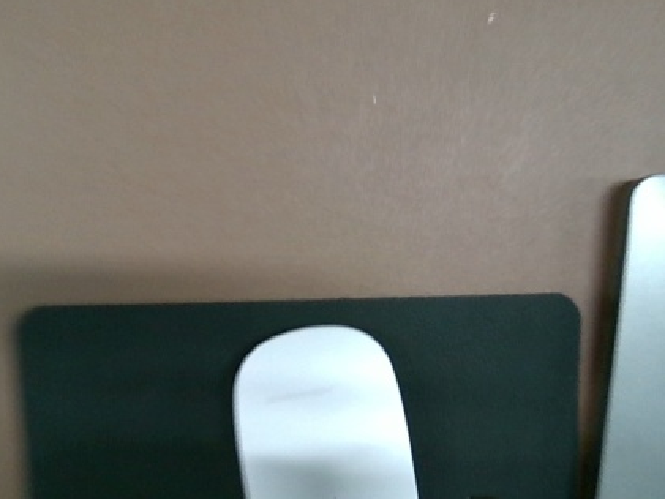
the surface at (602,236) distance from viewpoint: 9.0in.
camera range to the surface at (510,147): 8.8in.
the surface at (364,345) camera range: 8.6in.
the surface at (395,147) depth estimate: 8.7in.
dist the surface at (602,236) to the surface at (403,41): 4.0in.
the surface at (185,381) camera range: 8.7in.
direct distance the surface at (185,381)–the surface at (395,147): 4.5in.
